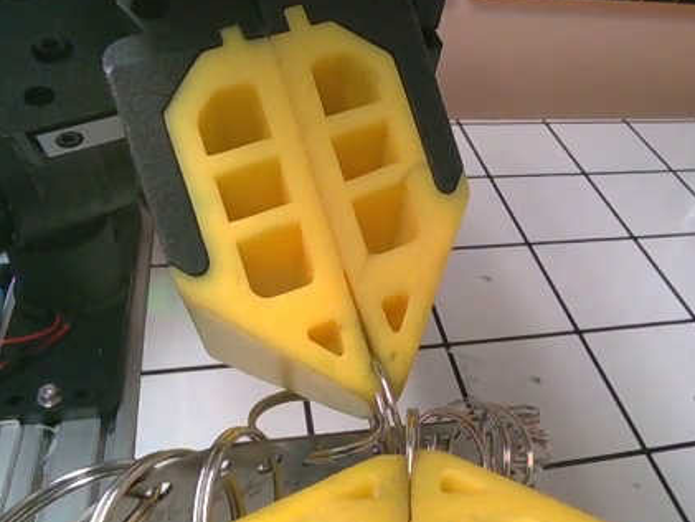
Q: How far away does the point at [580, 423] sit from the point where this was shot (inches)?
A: 15.8 in
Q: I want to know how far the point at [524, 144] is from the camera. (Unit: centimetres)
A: 66.1 cm
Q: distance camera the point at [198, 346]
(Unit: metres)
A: 0.431 m
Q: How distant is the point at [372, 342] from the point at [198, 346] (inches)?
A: 13.5 in
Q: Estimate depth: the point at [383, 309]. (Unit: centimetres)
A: 10.9 cm
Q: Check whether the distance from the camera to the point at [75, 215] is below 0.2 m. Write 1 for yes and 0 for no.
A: 0
